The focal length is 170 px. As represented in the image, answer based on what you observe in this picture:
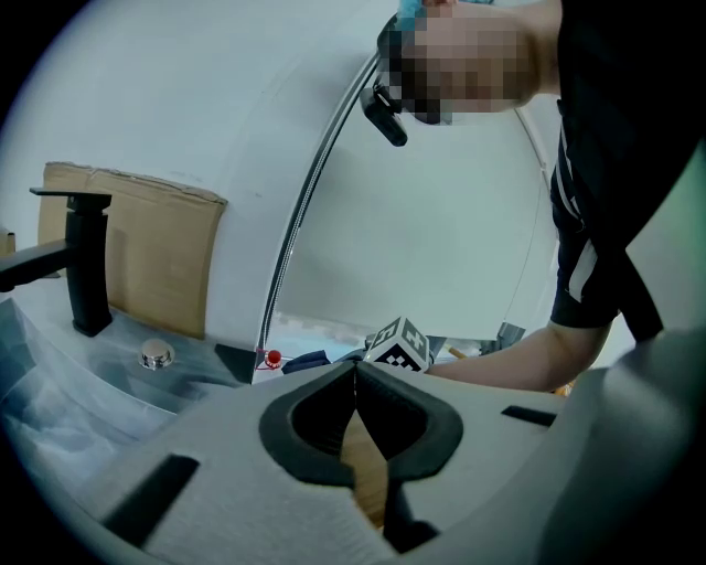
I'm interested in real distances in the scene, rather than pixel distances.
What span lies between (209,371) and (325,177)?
491mm

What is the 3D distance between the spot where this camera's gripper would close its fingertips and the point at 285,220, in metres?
0.208

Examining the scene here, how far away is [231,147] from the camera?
0.163 m

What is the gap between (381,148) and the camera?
1.452ft

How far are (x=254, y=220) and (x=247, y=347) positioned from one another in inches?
8.37

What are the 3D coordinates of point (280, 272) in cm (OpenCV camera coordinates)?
(-20.7, -2.5, 45.2)

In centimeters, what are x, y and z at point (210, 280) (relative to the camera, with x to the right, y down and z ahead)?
(-21.2, 0.0, 20.2)

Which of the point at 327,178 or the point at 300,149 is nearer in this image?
the point at 300,149

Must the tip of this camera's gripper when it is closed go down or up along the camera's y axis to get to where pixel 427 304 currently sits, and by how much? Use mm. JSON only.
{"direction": "down", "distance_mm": 48}

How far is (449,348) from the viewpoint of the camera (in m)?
0.610

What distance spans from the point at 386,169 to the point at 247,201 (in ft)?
1.463

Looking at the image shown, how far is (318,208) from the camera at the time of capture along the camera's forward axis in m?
0.434

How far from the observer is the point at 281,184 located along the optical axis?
0.205 metres

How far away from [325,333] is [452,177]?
106.6cm

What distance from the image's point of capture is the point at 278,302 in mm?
464

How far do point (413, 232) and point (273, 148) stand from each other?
499mm

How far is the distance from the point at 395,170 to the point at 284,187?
0.426 metres

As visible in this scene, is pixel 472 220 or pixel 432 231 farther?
pixel 472 220

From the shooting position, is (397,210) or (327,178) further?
(397,210)

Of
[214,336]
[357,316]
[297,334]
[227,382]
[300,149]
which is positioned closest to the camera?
[227,382]

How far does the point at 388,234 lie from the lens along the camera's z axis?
53.0 cm

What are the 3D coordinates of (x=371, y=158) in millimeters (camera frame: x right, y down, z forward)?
(55, -376, 443)

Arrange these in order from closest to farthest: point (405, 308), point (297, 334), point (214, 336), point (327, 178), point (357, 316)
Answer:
1. point (214, 336)
2. point (327, 178)
3. point (357, 316)
4. point (405, 308)
5. point (297, 334)

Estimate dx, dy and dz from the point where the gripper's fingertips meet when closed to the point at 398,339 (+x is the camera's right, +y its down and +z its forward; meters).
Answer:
(0.048, 0.019, 0.084)

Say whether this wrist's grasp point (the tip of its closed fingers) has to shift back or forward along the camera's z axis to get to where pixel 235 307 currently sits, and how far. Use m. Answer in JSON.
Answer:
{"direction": "forward", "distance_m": 0.118}

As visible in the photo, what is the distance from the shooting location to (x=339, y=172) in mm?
425

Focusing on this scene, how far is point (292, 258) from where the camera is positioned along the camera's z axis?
1.467 feet
